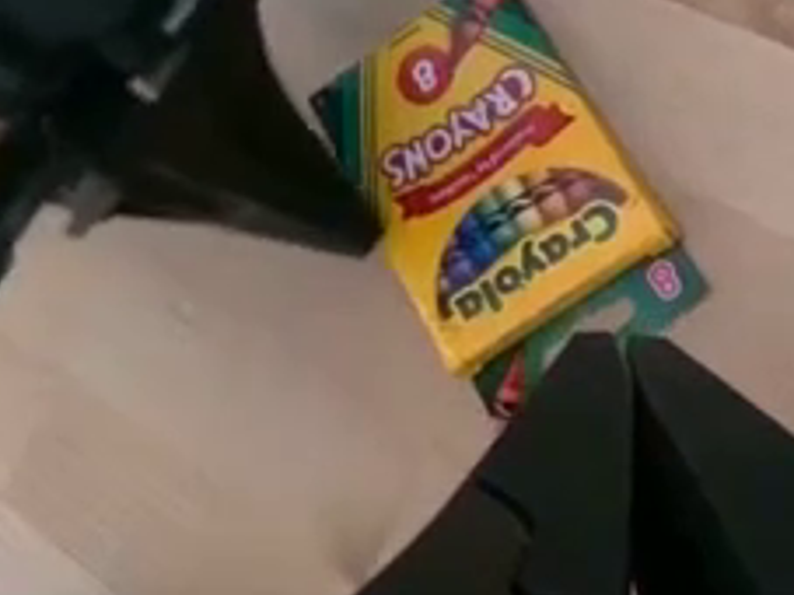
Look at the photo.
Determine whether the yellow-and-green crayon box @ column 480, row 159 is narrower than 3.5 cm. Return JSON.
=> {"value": false}
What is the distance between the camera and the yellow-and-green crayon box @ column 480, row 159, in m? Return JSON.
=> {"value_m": 0.311}
